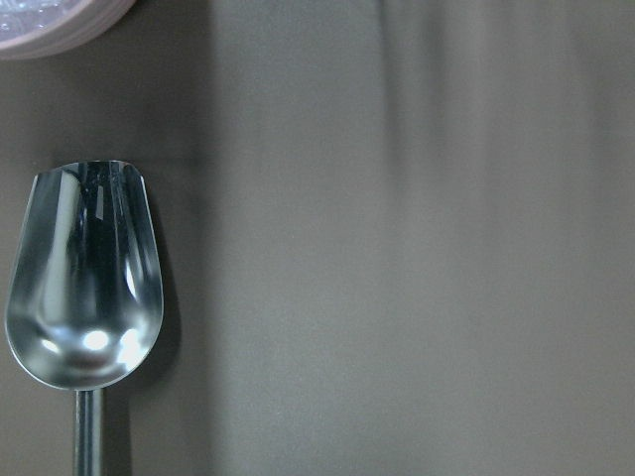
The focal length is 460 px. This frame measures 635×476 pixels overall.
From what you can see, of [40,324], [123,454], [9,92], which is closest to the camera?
[40,324]

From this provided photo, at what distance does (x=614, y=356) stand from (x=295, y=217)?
0.862 ft

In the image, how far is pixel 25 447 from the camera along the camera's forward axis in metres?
0.330

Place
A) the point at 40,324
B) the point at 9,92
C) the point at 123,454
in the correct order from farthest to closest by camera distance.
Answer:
the point at 123,454, the point at 9,92, the point at 40,324

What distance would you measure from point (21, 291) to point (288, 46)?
23.5 cm

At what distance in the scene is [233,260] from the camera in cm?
32.6

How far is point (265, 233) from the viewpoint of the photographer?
325 mm

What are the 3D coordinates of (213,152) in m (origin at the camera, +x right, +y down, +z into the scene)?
(-0.073, -0.059, 0.319)

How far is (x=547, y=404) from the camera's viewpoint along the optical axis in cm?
34.6

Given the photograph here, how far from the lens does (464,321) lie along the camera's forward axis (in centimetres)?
33.8

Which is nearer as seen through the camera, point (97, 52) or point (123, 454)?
point (97, 52)

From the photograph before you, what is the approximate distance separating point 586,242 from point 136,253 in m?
0.319

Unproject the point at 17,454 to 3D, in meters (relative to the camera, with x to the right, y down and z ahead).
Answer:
(-0.218, 0.158, 0.330)

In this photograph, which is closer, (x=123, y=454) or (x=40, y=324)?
(x=40, y=324)

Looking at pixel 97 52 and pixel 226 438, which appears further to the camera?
pixel 226 438

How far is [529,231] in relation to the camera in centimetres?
33.4

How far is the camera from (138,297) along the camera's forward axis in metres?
0.301

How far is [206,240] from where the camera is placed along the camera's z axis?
324 millimetres

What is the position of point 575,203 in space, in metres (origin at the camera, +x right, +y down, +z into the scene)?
(0.187, -0.024, 0.334)

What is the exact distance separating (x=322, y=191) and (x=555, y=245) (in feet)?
0.573

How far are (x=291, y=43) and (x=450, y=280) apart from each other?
0.202 metres

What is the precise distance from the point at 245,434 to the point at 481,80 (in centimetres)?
30.7

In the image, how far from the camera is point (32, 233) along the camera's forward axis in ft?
0.948
